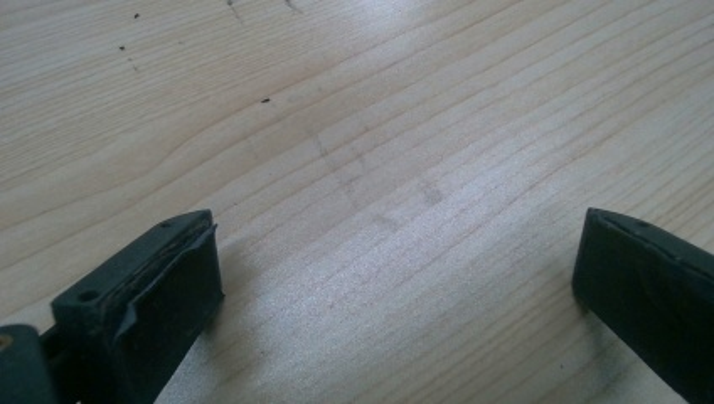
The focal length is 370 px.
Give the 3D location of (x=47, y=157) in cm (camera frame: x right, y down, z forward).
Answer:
(-9.9, -1.4, 11.6)

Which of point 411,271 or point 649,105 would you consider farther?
point 649,105

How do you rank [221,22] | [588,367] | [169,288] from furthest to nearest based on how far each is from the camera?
[221,22] → [588,367] → [169,288]

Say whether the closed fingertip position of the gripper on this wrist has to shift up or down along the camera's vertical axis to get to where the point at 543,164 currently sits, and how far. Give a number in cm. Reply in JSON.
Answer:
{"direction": "up", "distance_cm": 1.9}

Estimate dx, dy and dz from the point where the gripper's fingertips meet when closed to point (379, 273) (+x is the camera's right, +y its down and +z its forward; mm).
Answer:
(-4, 12, -14)

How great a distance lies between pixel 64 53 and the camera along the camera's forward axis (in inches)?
5.33

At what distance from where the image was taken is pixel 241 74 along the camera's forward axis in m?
0.130

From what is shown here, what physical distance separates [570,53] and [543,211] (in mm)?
68

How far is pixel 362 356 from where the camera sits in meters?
0.091

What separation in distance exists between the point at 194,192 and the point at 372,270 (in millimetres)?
59

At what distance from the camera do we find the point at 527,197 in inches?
4.30

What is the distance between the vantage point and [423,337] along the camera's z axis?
9.3 cm

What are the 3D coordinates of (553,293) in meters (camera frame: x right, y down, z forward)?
(0.052, 0.024, 0.097)

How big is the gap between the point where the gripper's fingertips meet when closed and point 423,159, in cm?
2.4

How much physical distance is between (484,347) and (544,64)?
102 mm

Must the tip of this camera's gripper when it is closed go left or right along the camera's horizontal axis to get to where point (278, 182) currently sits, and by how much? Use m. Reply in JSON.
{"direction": "left", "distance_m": 0.034}

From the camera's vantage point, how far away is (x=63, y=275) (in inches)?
3.94

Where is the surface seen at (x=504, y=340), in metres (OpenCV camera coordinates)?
(0.037, 0.035, 0.092)

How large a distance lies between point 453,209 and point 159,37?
127mm

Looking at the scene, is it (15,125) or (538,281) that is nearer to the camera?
(538,281)

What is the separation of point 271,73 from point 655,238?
119mm

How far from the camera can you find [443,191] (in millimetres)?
110

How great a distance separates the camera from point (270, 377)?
8.9 centimetres

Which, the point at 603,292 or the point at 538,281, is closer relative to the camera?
the point at 603,292

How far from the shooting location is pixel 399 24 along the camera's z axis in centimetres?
14.1

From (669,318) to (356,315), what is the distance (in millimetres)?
64

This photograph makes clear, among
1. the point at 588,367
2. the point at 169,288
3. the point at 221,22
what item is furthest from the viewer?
the point at 221,22
